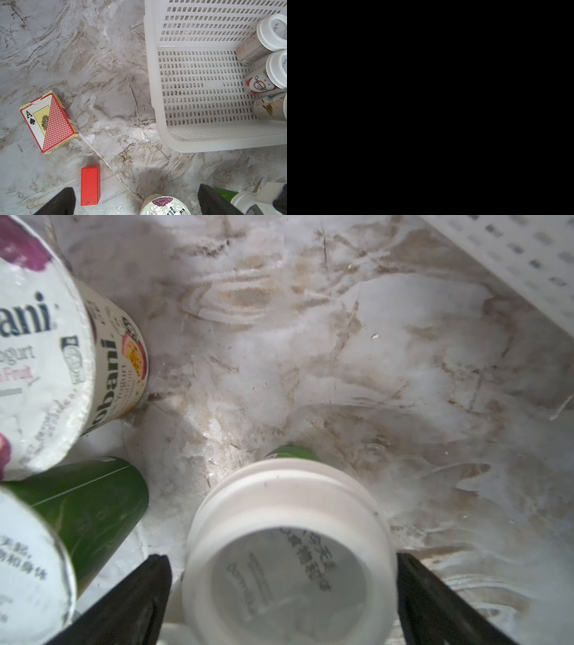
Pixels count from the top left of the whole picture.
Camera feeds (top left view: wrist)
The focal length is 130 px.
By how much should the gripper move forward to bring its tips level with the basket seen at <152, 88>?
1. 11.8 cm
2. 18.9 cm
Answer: 1
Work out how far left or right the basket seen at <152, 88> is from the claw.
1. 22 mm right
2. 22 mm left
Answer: 1
